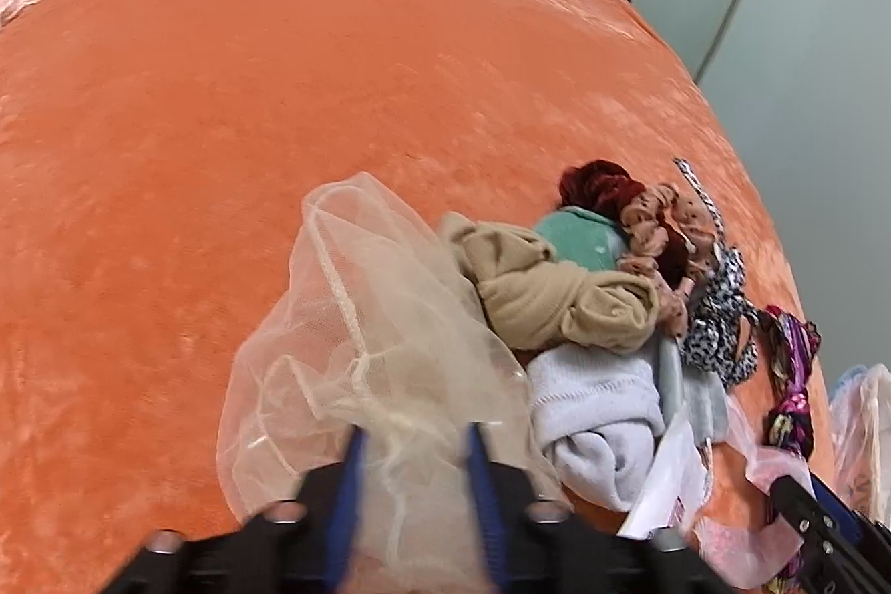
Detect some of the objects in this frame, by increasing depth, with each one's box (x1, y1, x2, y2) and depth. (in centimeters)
white rolled sock: [528, 343, 665, 512], 13.8 cm
beige rolled fabric: [439, 212, 659, 353], 15.1 cm
black white patterned scrunchie: [674, 159, 758, 389], 17.1 cm
green rolled cloth: [534, 206, 627, 271], 18.2 cm
dark red scrunchie: [559, 160, 689, 289], 19.2 cm

